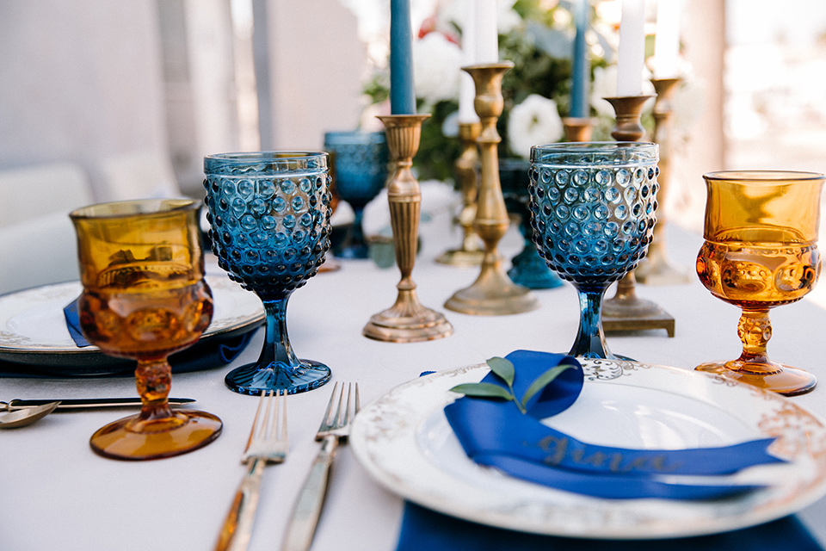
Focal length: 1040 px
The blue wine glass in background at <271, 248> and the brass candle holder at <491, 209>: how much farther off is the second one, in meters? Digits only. 0.210
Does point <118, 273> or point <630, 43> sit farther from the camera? point <630, 43>
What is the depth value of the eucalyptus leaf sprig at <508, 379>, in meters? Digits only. 0.634
